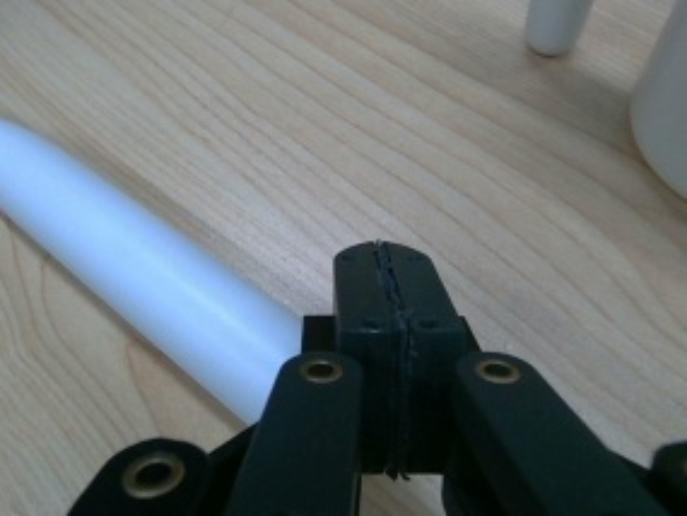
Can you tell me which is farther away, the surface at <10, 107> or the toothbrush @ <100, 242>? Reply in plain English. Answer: Of the surface at <10, 107> and the toothbrush @ <100, 242>, the more remote from the camera is the surface at <10, 107>.
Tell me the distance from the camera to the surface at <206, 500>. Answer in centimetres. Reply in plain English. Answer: The estimated depth of the surface at <206, 500> from the camera is 5.4 cm.
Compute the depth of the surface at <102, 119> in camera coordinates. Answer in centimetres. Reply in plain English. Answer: The distance from the camera to the surface at <102, 119> is 17.7 cm.
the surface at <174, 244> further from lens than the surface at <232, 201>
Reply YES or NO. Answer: NO.
